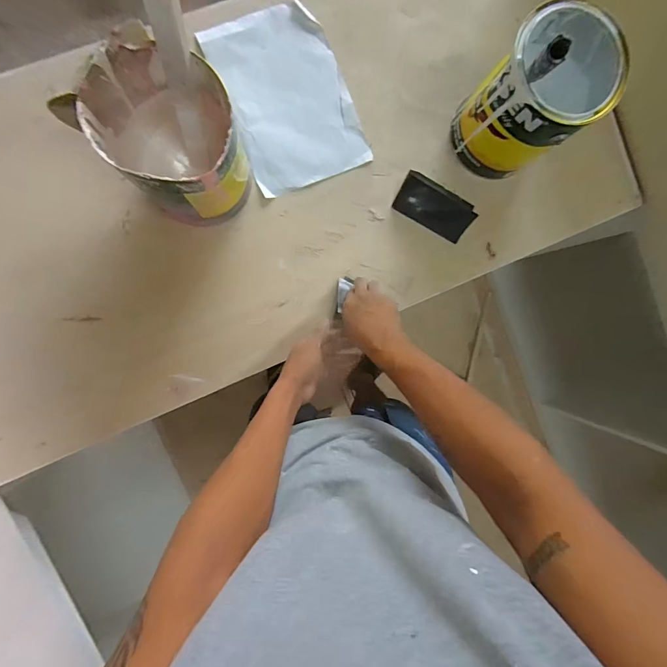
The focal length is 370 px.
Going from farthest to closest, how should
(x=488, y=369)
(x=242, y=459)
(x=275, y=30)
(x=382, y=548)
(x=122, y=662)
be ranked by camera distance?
(x=488, y=369)
(x=275, y=30)
(x=242, y=459)
(x=382, y=548)
(x=122, y=662)

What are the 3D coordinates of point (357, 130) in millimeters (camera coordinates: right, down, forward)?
(43, -364, 656)

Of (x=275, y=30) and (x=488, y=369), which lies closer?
(x=275, y=30)

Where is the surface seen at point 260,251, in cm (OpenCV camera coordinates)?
(-12.8, -14.6, 65.8)

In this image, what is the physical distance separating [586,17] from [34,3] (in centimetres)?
206.4

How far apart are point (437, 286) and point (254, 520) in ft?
1.64

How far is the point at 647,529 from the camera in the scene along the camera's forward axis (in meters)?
1.10

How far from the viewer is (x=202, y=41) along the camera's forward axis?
61.6 centimetres

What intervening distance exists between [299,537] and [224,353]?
0.39 meters

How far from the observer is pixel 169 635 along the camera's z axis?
0.871ft

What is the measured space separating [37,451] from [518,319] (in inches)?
55.80

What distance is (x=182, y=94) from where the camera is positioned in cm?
47.2

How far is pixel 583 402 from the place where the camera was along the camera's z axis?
3.964 ft

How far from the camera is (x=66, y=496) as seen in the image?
2.222ft

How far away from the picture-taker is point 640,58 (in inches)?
26.12

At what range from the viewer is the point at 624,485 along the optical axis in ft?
3.77

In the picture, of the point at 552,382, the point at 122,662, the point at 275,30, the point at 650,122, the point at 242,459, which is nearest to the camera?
the point at 122,662

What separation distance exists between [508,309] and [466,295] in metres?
0.17

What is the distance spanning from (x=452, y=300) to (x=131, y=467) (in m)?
1.22

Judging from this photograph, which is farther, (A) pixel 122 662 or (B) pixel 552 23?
(B) pixel 552 23

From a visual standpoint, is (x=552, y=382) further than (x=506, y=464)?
Yes

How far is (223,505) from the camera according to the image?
0.38 m

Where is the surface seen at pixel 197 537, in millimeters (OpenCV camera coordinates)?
(-126, 189, 349)
